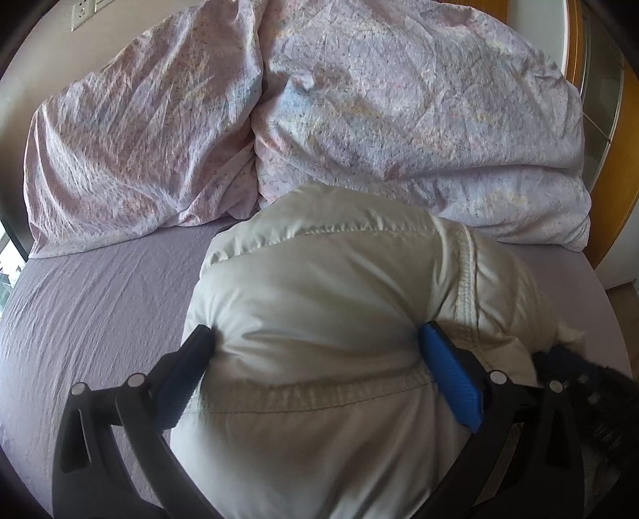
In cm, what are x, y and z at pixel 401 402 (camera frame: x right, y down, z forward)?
(3.7, 6.4, 9.1)

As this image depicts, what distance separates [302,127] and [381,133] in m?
0.079

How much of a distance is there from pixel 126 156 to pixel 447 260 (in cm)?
33.5

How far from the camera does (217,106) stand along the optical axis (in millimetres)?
216

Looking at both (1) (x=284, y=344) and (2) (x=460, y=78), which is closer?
(1) (x=284, y=344)

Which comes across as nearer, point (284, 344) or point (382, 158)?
point (284, 344)

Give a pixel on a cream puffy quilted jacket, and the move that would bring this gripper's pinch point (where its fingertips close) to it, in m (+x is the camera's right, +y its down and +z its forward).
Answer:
(328,303), offset (0.004, -0.016, -0.027)

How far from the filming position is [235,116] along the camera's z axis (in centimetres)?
21.8

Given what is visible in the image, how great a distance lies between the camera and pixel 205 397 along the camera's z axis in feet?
0.286

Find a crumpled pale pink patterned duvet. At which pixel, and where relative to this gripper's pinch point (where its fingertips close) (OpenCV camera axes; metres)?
(359, 111), offset (0.042, -0.184, 0.082)

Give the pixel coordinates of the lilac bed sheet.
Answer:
[92, 303]

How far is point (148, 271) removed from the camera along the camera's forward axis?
23.1 centimetres

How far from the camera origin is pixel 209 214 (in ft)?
0.848

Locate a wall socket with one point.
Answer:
(81, 15)

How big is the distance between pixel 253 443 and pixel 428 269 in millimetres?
115

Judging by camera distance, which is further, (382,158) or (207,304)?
(382,158)

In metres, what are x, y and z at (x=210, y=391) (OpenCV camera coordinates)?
(-0.048, 0.058, 0.089)

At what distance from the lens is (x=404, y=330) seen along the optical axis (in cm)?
11.0

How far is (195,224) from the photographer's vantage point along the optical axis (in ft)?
0.893

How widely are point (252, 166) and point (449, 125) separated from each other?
226mm

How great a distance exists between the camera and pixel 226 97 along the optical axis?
214 mm
